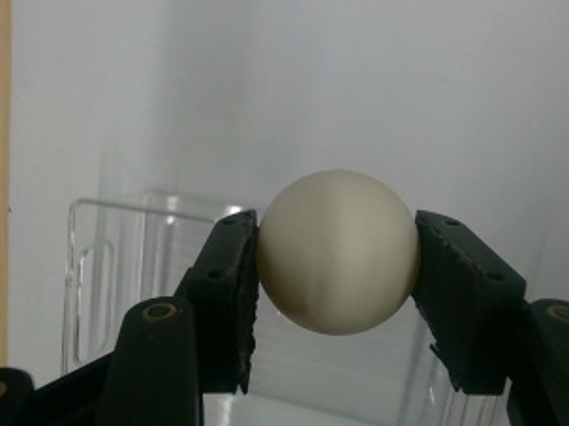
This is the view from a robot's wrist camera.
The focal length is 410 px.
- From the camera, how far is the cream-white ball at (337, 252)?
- 0.08 metres.
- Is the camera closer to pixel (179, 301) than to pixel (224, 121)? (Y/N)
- Y.
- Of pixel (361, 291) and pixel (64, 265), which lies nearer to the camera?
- Pixel (361, 291).
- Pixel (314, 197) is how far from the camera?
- 0.09 metres.
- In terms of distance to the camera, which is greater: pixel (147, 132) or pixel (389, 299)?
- Pixel (147, 132).
